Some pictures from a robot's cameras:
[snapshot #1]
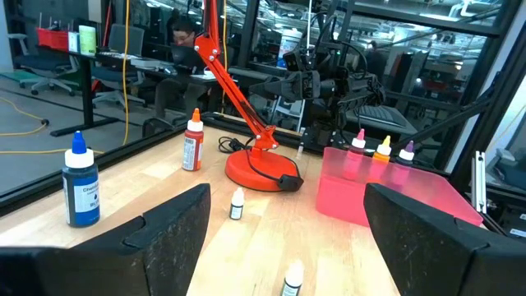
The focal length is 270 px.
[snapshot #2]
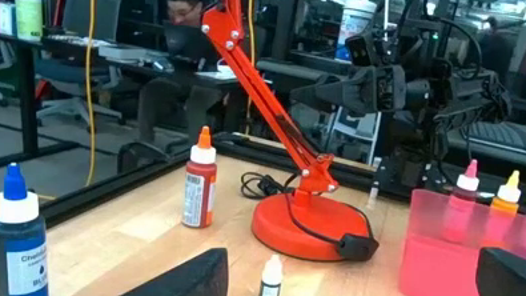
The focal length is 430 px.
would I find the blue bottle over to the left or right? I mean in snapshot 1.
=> left
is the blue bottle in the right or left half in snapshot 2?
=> left
